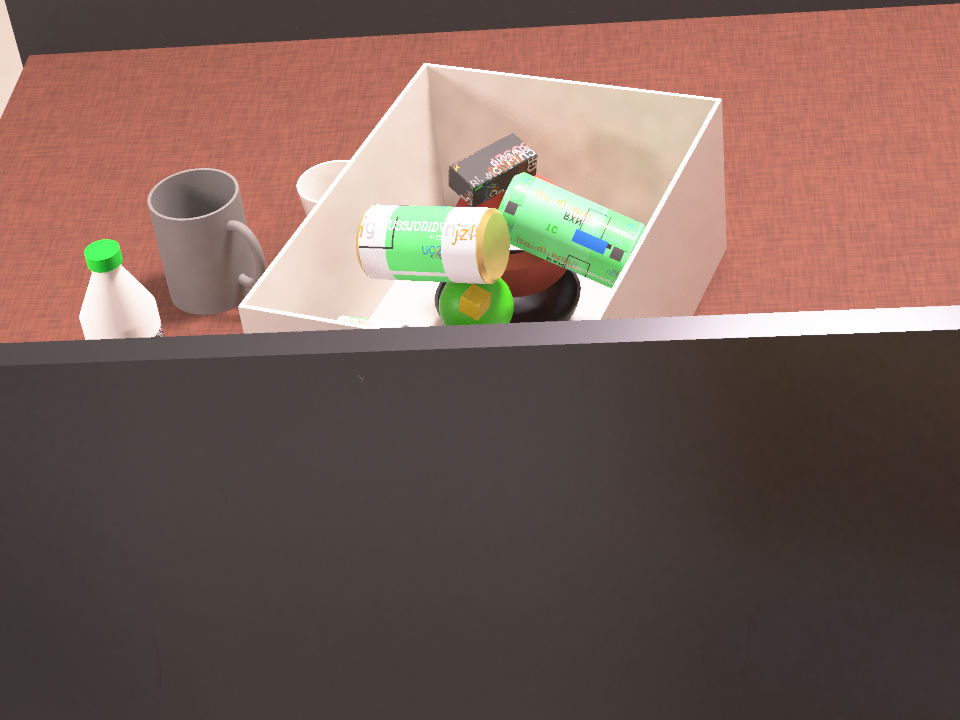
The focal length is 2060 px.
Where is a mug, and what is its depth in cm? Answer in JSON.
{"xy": [207, 243], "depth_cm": 195.3}
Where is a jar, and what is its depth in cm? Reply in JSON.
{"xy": [568, 229], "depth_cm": 182.6}
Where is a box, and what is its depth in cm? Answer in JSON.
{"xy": [491, 170], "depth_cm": 189.2}
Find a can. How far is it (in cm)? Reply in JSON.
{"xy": [433, 243], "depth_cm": 177.0}
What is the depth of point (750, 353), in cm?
108.0
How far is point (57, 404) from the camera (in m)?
1.135
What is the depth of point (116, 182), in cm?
220.5
